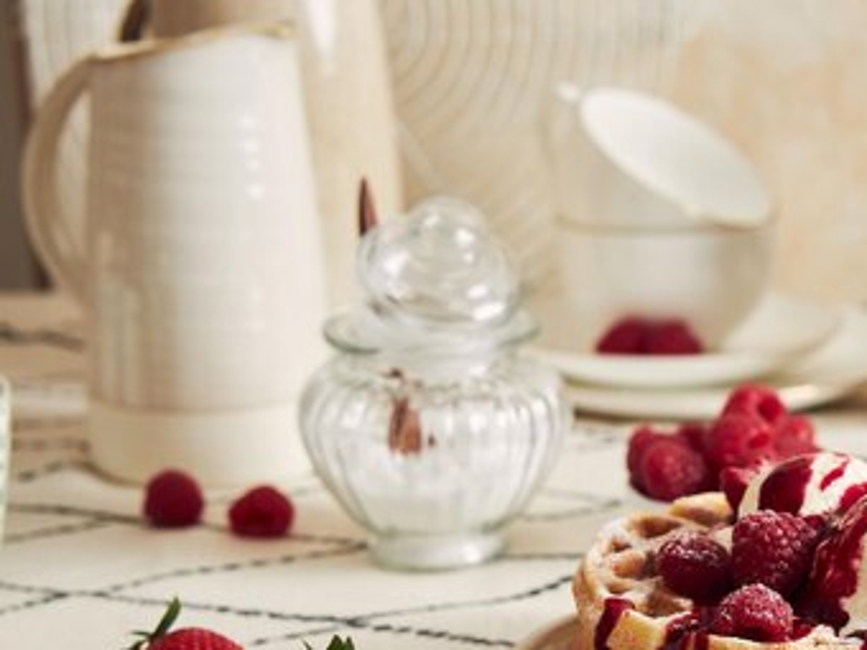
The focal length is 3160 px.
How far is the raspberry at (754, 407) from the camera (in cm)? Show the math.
Edges: (724, 403), (790, 413)
Real span ≈ 2.6 cm
Apparent span = sqrt((790 - 724)^2 + (413 - 403)^2) = 67 px
Distance = focal length * real span / apparent span = 3160 * 2.6 / 67 = 122.6 cm
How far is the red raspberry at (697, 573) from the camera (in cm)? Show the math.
Edges: (654, 568), (730, 568)
Real span ≈ 2.4 cm
Apparent span = 730 - 654 = 76 px
Distance = focal length * real span / apparent span = 3160 * 2.4 / 76 = 99.8 cm
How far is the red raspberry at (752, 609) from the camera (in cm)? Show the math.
Edges: (710, 616), (795, 616)
Real span ≈ 2.5 cm
Apparent span = 795 - 710 = 85 px
Distance = focal length * real span / apparent span = 3160 * 2.5 / 85 = 92.9 cm
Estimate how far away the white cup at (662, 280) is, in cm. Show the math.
Edges: (557, 276), (770, 276)
Real span ≈ 9.8 cm
Apparent span = 770 - 557 = 213 px
Distance = focal length * real span / apparent span = 3160 * 9.8 / 213 = 145.4 cm
